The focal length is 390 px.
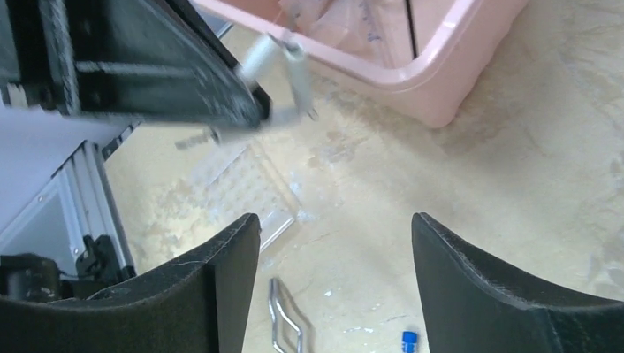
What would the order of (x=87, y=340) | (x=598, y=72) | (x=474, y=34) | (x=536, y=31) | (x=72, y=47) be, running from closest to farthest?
(x=87, y=340), (x=72, y=47), (x=474, y=34), (x=598, y=72), (x=536, y=31)

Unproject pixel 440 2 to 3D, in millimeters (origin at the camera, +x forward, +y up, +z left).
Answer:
(412, 191, -141)

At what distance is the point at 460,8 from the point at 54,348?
0.261m

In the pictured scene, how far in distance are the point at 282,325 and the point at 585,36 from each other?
40.3 centimetres

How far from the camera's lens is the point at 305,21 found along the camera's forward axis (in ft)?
1.589

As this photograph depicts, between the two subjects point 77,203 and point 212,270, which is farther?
point 77,203

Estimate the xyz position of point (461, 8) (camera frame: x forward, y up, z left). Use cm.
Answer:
(23.7, 10.7, -9.5)

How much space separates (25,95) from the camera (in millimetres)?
157

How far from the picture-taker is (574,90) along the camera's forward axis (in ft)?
1.051

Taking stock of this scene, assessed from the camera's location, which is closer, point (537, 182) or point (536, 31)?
point (537, 182)

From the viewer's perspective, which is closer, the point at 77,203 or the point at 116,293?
the point at 116,293

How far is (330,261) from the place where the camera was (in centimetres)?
39.5

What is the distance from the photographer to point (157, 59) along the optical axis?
0.175 metres

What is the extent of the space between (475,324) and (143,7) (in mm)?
171

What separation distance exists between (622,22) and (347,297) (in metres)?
0.353

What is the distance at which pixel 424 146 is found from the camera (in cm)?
37.7

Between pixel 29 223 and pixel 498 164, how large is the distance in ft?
2.487

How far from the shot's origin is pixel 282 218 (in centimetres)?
43.9

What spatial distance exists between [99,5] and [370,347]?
1.071 feet

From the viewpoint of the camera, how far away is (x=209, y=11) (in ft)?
1.241

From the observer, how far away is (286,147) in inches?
18.36

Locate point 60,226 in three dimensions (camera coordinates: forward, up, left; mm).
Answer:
(650, -82, 408)

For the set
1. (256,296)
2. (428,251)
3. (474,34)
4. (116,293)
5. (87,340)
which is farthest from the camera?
(256,296)
